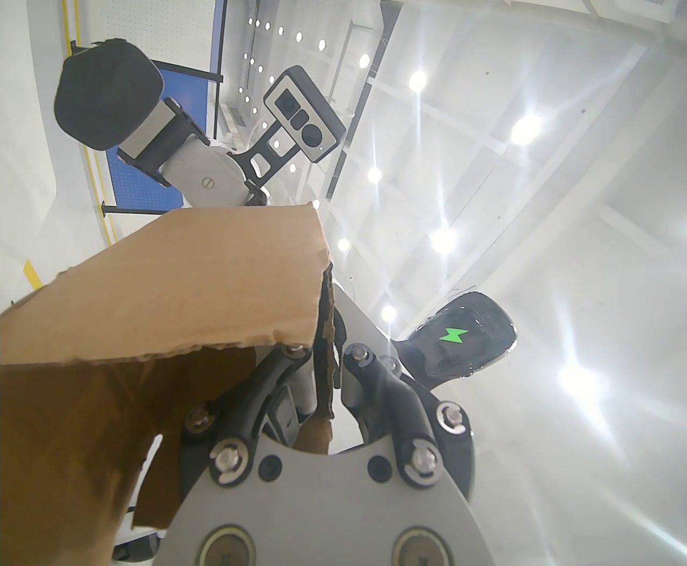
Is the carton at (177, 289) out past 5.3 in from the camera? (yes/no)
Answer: no
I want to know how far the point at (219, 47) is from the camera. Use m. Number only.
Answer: 2.084
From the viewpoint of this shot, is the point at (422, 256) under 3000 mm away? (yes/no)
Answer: no
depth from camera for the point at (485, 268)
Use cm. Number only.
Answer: 363.2
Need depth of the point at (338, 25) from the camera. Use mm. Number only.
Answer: 4527
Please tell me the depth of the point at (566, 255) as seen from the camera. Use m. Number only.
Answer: 2.762
